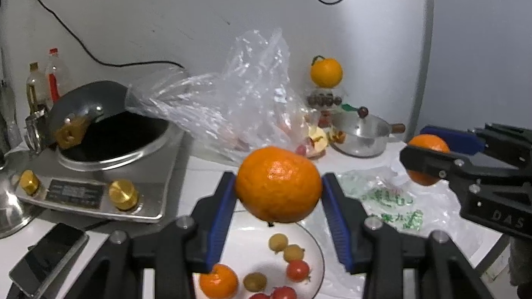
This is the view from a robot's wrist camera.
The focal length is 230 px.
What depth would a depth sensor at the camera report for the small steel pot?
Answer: Looks like 534 millimetres.
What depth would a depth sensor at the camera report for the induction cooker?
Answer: Looks like 254 millimetres.
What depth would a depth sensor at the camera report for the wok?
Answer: Looks like 359 millimetres.
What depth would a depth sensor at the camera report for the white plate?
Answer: Looks like 252 millimetres.
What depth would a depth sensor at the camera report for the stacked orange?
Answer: Looks like 640 millimetres.
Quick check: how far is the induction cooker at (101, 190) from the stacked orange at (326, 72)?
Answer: ~601 millimetres
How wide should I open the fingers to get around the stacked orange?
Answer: Looks like 97 millimetres.
